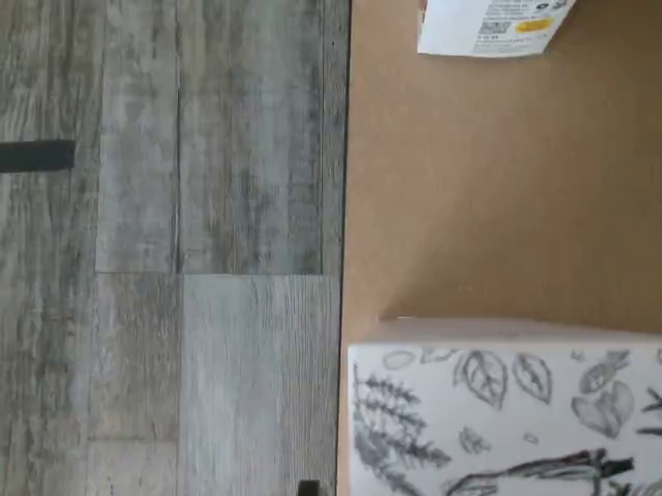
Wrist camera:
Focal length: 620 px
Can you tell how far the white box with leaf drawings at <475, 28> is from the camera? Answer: 25.9 centimeters.
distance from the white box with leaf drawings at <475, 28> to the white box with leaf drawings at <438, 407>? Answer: 20.0 centimeters.
